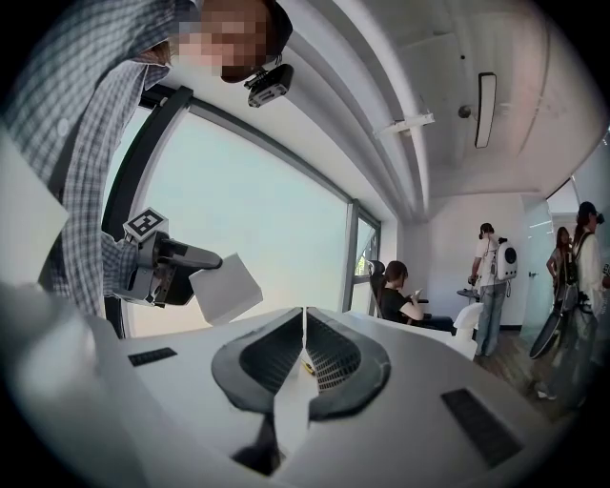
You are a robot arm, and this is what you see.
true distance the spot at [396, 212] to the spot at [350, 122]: 1.71m
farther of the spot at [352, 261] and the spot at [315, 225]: the spot at [352, 261]
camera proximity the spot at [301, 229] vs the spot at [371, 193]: the spot at [301, 229]
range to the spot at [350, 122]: 0.83m
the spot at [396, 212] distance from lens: 2.06m
